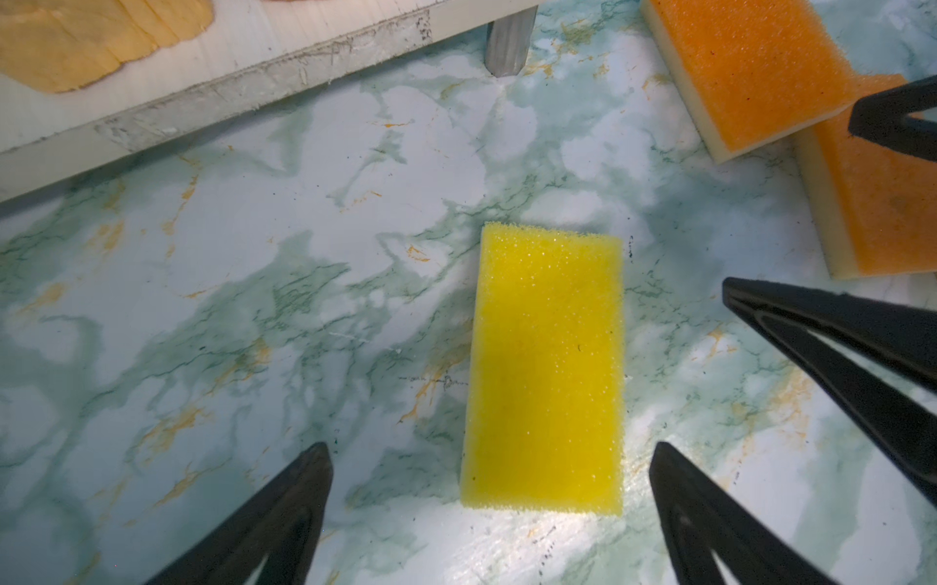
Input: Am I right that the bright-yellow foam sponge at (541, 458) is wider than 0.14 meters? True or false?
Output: False.
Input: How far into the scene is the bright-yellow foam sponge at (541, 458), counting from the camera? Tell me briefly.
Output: From the viewpoint of this photo, the bright-yellow foam sponge at (541, 458) is 13.8 centimeters away.
